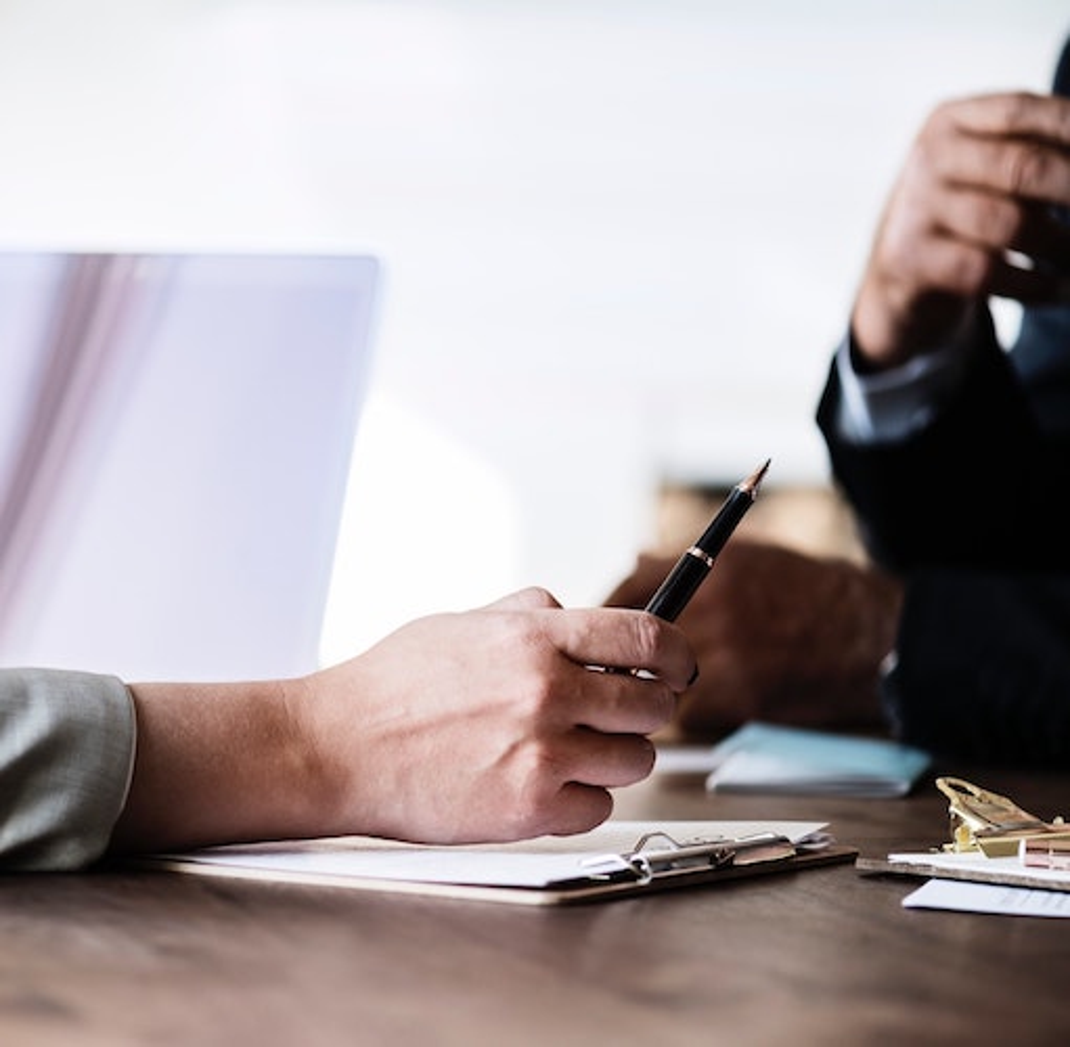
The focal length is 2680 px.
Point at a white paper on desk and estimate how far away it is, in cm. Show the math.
Position in the image: (486, 859)
Opposite edges: (166, 859), (819, 834)
Span in the image = √((819 − 166)² + (859 − 834)²) = 653 px
True span ≈ 27.7 cm
Distance from the camera = focal length × true span / span in the image = 2680 × 27.7 / 653 = 113.7 cm
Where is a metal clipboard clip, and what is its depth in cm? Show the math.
Position in the image: (702, 853)
Opposite edges: (625, 859), (794, 847)
Span in the image = √((794 − 625)² + (859 − 847)²) = 169 px
True span ≈ 7.2 cm
Distance from the camera = focal length × true span / span in the image = 2680 × 7.2 / 169 = 114.2 cm
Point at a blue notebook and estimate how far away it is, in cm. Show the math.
Position in the image: (813, 763)
Opposite edges: (712, 759), (926, 767)
Span in the image = √((926 − 712)² + (767 − 759)²) = 214 px
True span ≈ 12.6 cm
Distance from the camera = focal length × true span / span in the image = 2680 × 12.6 / 214 = 157.8 cm
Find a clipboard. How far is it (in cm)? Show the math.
Position in the image: (526, 865)
Opposite edges: (143, 865), (853, 853)
Span in the image = √((853 − 143)² + (865 − 853)²) = 710 px
True span ≈ 29.8 cm
Distance from the camera = focal length × true span / span in the image = 2680 × 29.8 / 710 = 112.5 cm
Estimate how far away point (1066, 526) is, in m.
2.23
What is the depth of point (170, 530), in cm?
129.0
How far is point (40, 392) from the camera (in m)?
1.33
